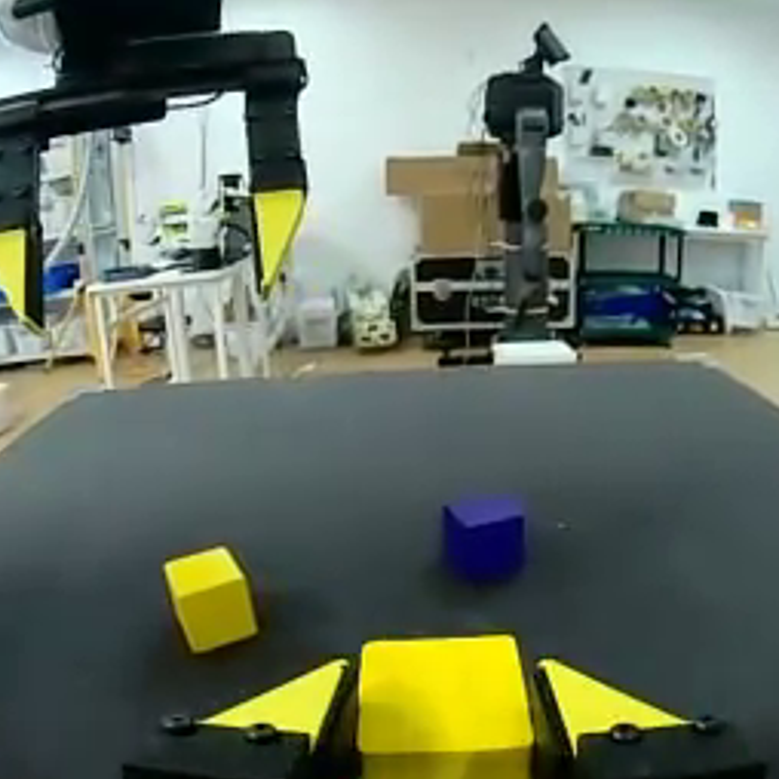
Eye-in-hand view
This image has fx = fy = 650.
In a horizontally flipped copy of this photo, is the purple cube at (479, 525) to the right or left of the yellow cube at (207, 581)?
left

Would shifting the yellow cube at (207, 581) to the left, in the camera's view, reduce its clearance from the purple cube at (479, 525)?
no

